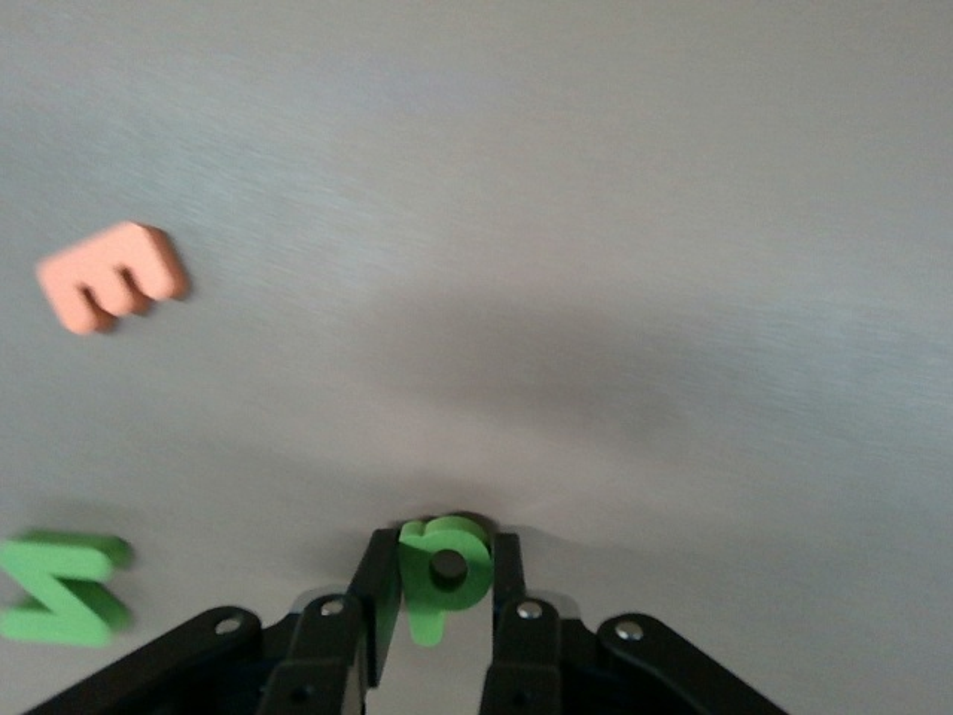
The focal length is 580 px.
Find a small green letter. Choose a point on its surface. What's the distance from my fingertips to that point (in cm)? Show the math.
Where the fingertips would meet: pixel (445, 582), depth ≈ 16.4 cm
Small green letter: pixel (67, 609), depth ≈ 16.3 cm
Ahead = object depth - fingertip depth = 16.3 - 16.4 = -0.1 cm
Right of the fingertips ≈ -10.7 cm
Down from the fingertips ≈ 0.8 cm
Distance = sqrt(ahead^2 + right^2 + down^2) = sqrt((-0.1)^2 + (-10.7)^2 + 0.8^2) = 10.7 cm
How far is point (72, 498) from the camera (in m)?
0.17
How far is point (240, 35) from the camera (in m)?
0.15
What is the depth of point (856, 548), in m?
0.16
